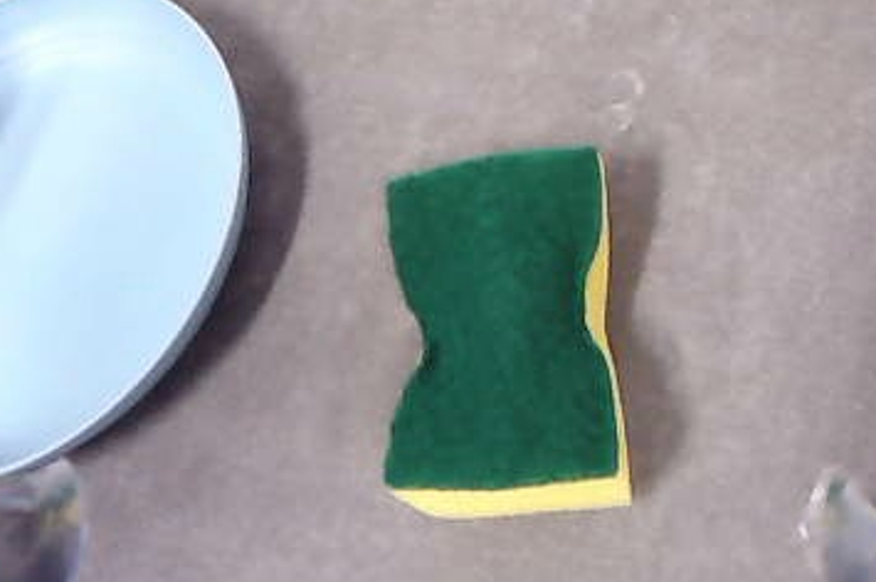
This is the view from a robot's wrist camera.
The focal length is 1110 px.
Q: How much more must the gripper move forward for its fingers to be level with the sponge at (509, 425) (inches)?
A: 5.9 inches
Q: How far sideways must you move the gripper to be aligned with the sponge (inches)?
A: Right by 0.6 inches
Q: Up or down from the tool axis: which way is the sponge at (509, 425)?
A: Down
